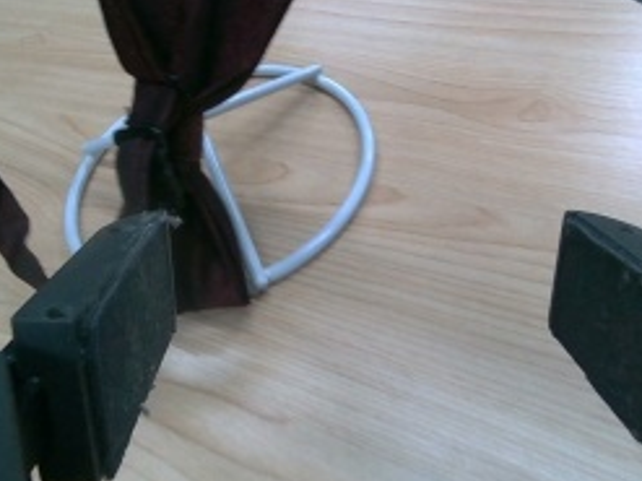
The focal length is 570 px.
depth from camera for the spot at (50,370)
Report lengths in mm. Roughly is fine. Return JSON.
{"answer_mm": 68}
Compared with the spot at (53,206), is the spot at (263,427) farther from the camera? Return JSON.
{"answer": false}
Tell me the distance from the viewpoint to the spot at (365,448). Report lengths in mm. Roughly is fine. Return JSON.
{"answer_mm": 165}
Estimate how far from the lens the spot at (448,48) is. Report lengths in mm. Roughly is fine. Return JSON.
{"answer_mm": 262}
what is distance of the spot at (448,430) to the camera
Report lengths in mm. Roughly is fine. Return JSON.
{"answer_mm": 164}
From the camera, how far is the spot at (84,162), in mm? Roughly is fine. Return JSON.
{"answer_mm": 256}
